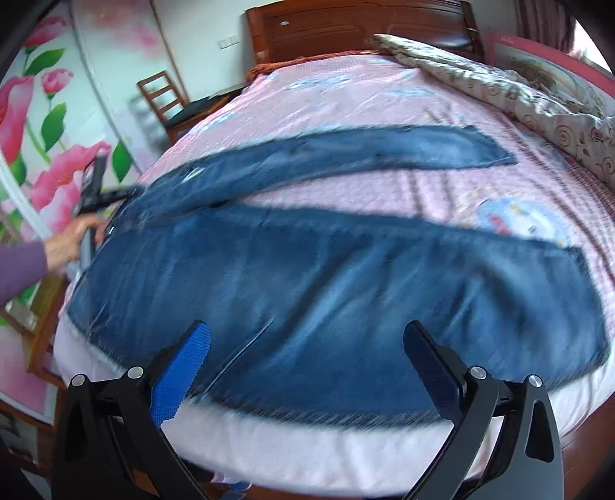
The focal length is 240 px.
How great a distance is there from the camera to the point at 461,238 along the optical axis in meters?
0.192

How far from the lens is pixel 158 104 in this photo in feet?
3.777

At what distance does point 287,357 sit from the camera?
166 millimetres

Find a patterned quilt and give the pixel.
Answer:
(519, 89)

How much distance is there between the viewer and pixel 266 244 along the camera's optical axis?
23.8 cm

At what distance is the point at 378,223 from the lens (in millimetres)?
224

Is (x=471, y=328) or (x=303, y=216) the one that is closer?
(x=471, y=328)

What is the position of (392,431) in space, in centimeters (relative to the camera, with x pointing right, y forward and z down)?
(5.8, 12.2, 11.8)

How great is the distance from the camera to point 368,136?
1.007 ft

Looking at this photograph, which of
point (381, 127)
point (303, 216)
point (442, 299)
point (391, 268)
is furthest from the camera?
point (381, 127)

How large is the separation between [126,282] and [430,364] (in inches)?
13.02

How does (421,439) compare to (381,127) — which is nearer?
(421,439)

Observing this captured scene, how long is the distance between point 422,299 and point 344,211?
0.401 ft

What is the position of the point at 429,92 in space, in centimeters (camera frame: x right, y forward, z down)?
(37.6, 52.6, -51.0)

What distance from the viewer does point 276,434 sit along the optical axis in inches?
5.38

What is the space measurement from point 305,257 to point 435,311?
0.122 m

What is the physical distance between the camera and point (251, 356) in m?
0.171

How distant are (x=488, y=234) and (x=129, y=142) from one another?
5.919 feet
